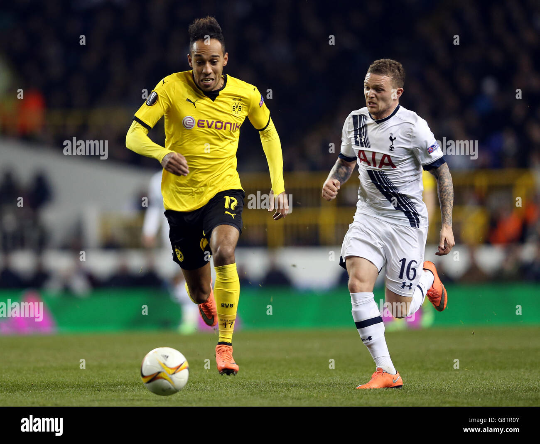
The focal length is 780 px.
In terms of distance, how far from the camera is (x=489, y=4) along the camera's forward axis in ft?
62.5

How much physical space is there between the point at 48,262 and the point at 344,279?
621 cm

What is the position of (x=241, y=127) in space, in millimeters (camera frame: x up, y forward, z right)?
(2258, 18609, -681)

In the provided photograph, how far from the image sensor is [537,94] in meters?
16.6

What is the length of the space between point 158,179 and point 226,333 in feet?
22.5

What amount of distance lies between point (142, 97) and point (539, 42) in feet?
31.0

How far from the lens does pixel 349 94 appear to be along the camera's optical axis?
62.7 ft

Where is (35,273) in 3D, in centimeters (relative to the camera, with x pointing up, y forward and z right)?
(-102, 1538, -464)

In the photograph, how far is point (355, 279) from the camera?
576 centimetres

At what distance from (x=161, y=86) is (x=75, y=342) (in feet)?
17.8

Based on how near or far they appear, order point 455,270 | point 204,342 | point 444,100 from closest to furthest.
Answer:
point 204,342 → point 455,270 → point 444,100

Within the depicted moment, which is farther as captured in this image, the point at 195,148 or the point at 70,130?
the point at 70,130

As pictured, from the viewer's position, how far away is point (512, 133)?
16.0 meters

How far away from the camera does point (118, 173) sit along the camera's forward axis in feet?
57.9

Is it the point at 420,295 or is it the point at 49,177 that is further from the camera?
the point at 49,177

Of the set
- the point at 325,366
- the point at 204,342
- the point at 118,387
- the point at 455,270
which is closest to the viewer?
the point at 118,387

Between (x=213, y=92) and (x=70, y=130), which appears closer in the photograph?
(x=213, y=92)

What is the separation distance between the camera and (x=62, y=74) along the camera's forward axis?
66.0 ft

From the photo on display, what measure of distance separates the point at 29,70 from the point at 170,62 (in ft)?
12.2

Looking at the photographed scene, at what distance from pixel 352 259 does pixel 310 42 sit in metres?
14.7

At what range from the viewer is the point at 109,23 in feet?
68.2

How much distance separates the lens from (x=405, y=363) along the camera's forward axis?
748 centimetres
